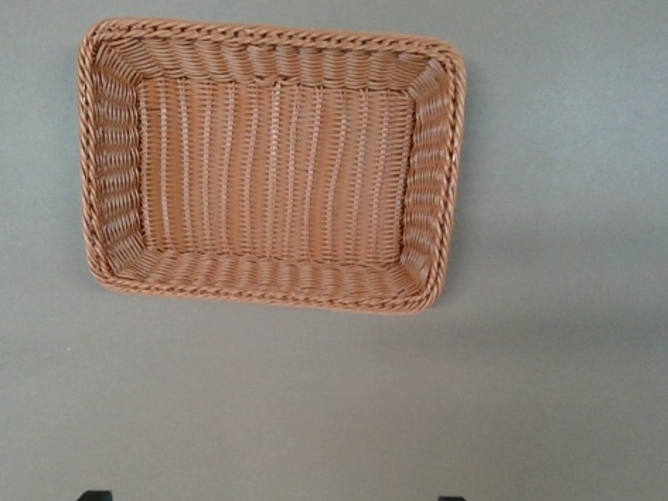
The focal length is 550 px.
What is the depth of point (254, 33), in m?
0.47
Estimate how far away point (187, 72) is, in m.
0.53
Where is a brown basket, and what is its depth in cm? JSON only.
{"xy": [269, 164], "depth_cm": 55.6}
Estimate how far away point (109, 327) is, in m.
0.61
